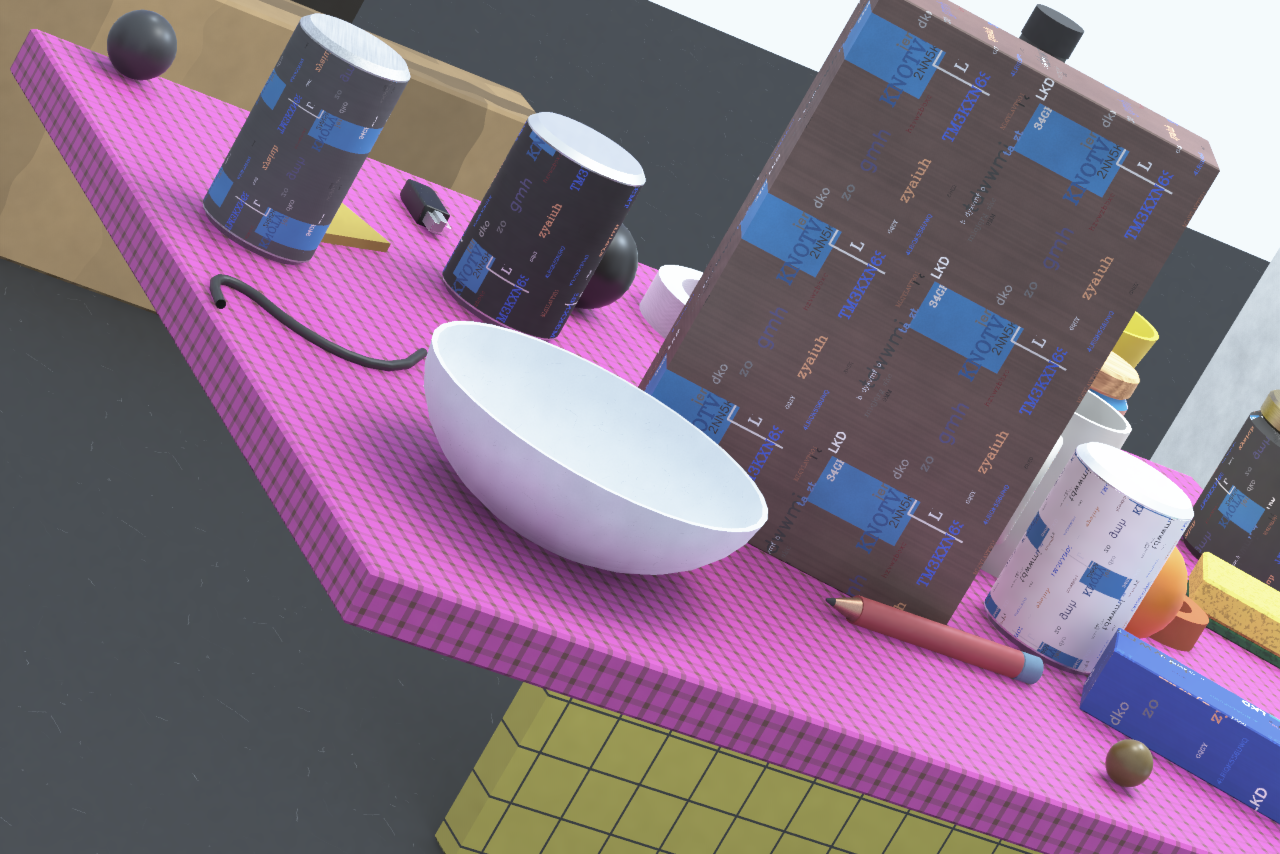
The distance from the camera to the can located at (543, 226) is 2.81 m.
The distance from the camera to the ball located at (1129, 763) is 2.65 m.
The distance from the camera to the spot at pixel (756, 471) is 2.70 m.
The distance from the camera to the marker located at (939, 638) is 2.70 m.
